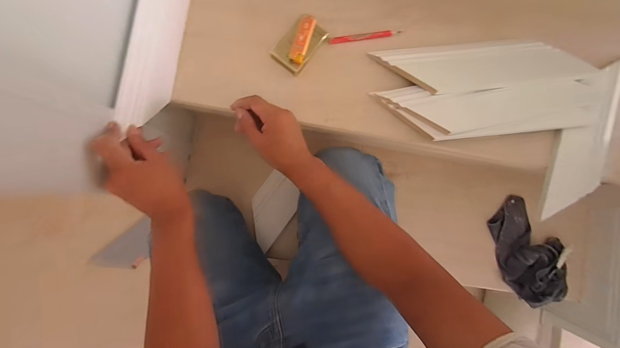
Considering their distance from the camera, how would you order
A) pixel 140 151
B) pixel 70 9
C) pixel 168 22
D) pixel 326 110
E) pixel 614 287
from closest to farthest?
pixel 140 151 < pixel 168 22 < pixel 326 110 < pixel 614 287 < pixel 70 9

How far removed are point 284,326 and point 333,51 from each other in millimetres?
470

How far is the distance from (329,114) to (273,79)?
4.97 inches

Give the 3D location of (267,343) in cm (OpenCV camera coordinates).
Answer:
(-6.6, 26.7, 42.9)

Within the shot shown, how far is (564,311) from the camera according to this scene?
0.672 m

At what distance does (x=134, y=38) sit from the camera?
1.207ft

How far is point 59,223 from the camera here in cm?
79.8

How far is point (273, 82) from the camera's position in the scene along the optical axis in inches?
20.54

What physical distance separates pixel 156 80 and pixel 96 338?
0.774 m

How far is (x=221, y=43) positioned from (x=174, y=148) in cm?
25.4

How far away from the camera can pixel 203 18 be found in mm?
464

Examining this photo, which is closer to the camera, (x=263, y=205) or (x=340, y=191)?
(x=340, y=191)

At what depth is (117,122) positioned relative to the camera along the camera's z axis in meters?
0.357

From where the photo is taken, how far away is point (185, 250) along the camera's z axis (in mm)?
365

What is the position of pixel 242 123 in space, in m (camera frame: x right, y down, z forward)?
(-0.101, -0.075, 0.410)

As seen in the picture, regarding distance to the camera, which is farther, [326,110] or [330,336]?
[326,110]

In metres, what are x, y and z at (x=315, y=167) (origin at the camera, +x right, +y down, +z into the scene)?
(0.008, -0.010, 0.415)

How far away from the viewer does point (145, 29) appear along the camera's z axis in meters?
0.380

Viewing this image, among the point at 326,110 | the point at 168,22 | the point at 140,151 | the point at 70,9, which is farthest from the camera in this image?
the point at 70,9

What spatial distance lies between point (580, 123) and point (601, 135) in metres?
0.037

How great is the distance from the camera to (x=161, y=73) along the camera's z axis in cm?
42.6

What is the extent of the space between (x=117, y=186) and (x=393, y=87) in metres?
0.443
